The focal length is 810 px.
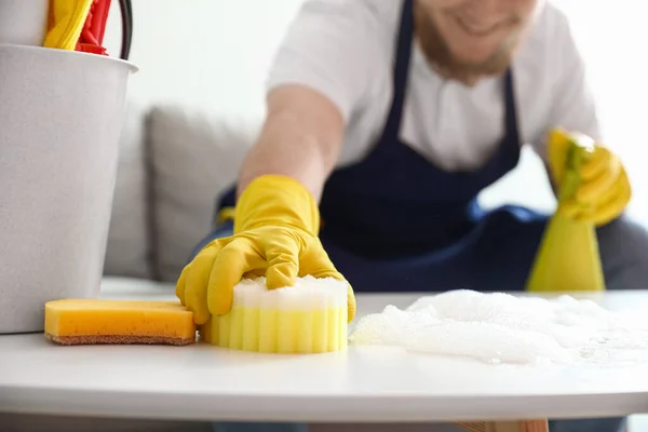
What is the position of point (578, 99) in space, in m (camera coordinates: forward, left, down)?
(1.61, -0.51, -0.23)

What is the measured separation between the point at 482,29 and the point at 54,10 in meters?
0.99

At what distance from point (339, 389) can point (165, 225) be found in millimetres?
1641

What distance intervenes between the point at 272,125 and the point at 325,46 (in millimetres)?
233

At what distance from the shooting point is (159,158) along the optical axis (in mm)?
2066

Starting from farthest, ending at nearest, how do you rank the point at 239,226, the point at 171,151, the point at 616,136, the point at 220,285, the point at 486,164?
the point at 616,136 > the point at 171,151 > the point at 486,164 > the point at 239,226 > the point at 220,285

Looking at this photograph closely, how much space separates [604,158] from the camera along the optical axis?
4.42ft

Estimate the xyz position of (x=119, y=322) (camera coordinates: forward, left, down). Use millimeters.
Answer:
(582, 148, 77)

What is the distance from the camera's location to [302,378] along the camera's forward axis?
47cm

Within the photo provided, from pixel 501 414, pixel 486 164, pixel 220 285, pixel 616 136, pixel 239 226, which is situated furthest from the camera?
pixel 616 136

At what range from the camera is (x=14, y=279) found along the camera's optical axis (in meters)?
0.62

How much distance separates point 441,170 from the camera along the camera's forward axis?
156cm

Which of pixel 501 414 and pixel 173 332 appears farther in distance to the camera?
pixel 173 332

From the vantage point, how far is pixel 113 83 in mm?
656

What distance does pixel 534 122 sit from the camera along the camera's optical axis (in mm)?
1633

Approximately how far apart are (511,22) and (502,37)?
0.10 ft

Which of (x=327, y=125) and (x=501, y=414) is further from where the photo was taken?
(x=327, y=125)

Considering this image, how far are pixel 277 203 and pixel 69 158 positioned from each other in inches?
10.4

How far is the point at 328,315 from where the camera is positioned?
562 millimetres

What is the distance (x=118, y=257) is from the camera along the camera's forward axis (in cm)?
193

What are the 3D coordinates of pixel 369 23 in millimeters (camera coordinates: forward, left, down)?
(1490, -85, -357)

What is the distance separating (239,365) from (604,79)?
2379mm

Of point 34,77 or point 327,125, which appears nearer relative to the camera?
point 34,77
